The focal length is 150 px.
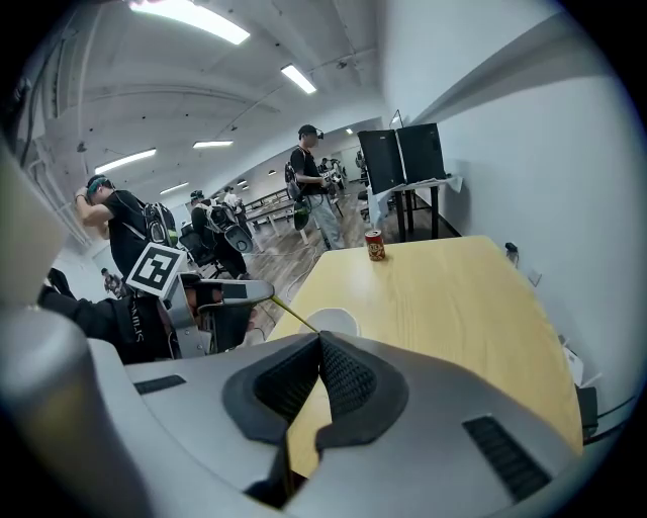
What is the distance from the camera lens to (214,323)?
17.0 cm

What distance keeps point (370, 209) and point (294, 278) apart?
1.243 m

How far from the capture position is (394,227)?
7.139 ft

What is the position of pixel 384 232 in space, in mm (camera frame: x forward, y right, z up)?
(2142, 929, 345)

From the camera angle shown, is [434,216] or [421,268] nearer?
[421,268]

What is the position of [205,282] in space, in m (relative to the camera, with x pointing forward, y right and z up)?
(0.164, -0.145, -0.034)

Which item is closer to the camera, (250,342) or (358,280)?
(358,280)

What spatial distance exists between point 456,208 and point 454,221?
167 millimetres

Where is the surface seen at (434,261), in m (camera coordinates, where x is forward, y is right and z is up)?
(0.367, 0.311, -0.016)

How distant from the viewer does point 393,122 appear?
2.122 m

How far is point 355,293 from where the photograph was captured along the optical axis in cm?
38.1

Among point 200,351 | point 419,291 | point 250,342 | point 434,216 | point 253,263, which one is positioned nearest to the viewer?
point 200,351

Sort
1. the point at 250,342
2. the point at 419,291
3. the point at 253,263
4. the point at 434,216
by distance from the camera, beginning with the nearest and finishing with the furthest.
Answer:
the point at 419,291 < the point at 250,342 < the point at 434,216 < the point at 253,263

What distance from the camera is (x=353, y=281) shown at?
0.421m

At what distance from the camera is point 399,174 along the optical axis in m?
1.138

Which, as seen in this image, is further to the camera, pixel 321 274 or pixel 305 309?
pixel 321 274

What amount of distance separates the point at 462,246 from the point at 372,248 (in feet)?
0.938

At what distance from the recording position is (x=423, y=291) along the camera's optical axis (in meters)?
0.306

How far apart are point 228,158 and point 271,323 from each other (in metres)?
5.484

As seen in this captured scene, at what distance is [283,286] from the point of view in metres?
1.806

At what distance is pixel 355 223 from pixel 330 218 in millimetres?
1177

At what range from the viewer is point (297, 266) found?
2.110 meters

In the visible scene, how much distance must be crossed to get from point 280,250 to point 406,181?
2365 millimetres
